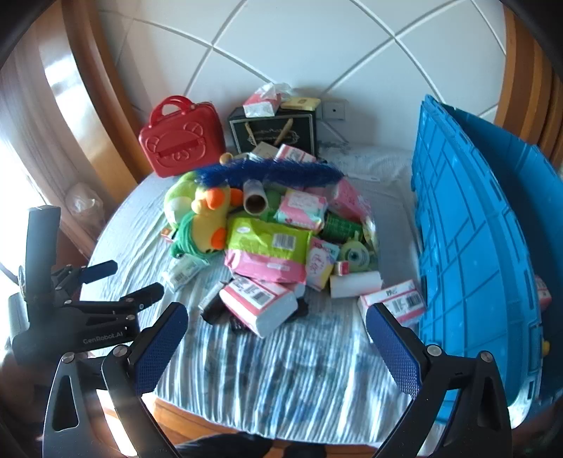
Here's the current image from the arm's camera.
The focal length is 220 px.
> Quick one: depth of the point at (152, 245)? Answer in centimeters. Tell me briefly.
In this image, the depth of the point at (152, 245) is roughly 48.1 cm.
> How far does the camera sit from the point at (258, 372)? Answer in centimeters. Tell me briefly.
Measured from the camera, the point at (258, 372) is 34.6 cm away.
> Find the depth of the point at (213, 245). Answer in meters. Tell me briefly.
The estimated depth of the point at (213, 245) from the camera is 0.425 m.
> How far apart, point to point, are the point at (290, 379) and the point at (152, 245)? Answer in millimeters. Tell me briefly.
Measured point to point, the point at (290, 379) and the point at (152, 245) are 443 mm apart.
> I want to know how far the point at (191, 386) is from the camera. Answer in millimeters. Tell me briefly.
In this image, the depth of the point at (191, 386) is roughly 308 mm.
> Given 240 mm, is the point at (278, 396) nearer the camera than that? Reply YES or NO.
NO.
